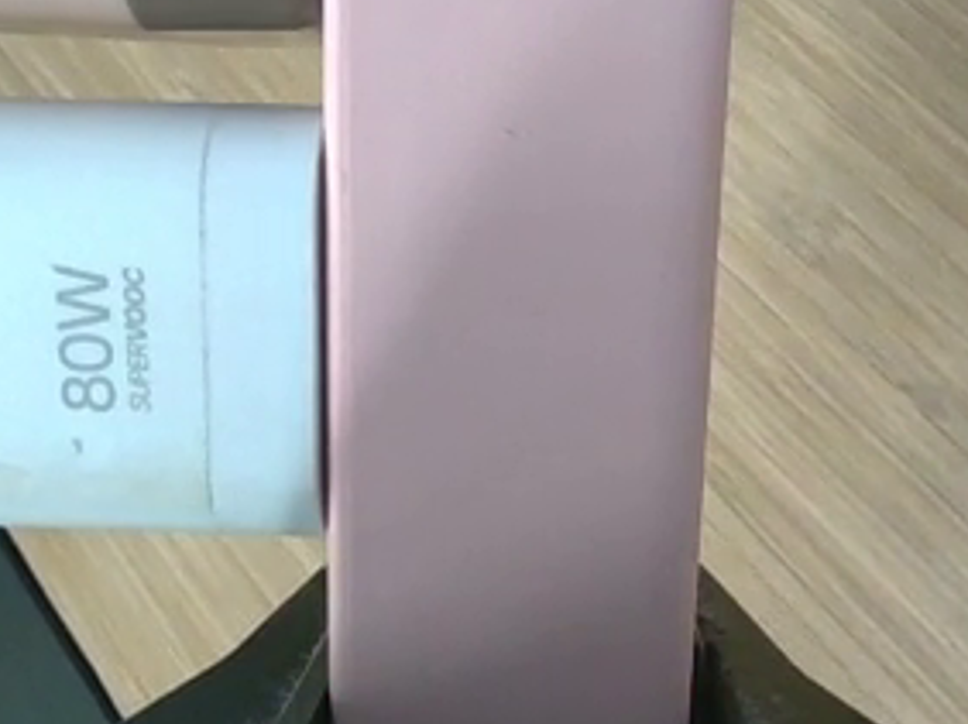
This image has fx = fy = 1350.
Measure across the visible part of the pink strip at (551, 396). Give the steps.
Actual size ≈ 2.6 cm
Edge pixels: (331, 396), (705, 396)
Size in the image = 705 - 331 = 374 px
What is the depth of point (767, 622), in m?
0.253
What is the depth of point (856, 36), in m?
0.227
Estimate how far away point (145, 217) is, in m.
0.096
